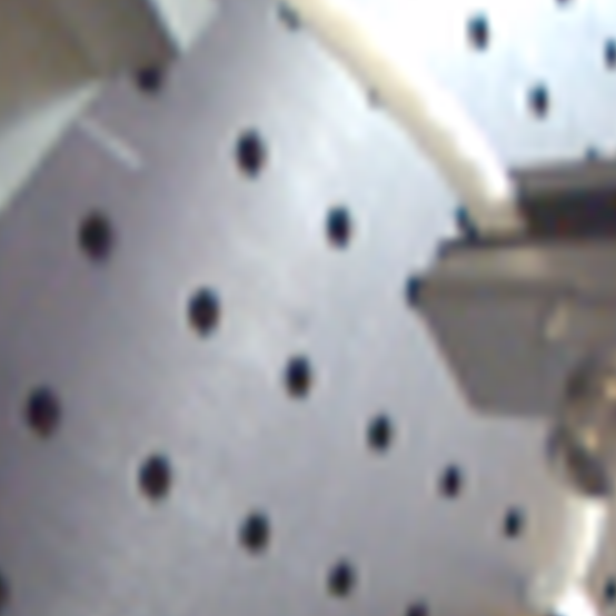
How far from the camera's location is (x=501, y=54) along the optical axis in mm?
244

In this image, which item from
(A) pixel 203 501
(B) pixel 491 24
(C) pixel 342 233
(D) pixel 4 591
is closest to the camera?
(D) pixel 4 591

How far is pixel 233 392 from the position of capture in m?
0.198

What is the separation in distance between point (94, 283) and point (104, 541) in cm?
3.5

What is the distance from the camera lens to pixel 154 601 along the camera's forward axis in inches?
7.42

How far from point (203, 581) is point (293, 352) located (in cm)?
3.8

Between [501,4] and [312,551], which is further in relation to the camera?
[501,4]

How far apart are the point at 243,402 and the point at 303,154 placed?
39 mm

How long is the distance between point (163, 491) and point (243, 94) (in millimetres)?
58

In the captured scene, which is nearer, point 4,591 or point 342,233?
point 4,591

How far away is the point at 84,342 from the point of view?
178 mm

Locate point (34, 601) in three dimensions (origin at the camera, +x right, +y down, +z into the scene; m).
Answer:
(-0.047, 0.038, 0.173)

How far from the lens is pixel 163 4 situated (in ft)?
0.500

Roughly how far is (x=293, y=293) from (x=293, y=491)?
3.0 centimetres

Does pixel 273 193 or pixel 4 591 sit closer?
pixel 4 591

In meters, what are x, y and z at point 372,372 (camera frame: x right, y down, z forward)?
(0.014, 0.010, 0.221)

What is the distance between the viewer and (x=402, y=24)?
8.78 inches

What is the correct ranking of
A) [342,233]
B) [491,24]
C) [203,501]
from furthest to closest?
[491,24] → [342,233] → [203,501]

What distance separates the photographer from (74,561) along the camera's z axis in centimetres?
17.8

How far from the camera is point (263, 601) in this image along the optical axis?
0.671ft

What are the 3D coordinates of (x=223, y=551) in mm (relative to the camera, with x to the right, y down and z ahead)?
(-16, 35, 198)

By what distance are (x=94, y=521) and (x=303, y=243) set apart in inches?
2.33

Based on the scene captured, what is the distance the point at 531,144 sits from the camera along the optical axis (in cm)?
25.2
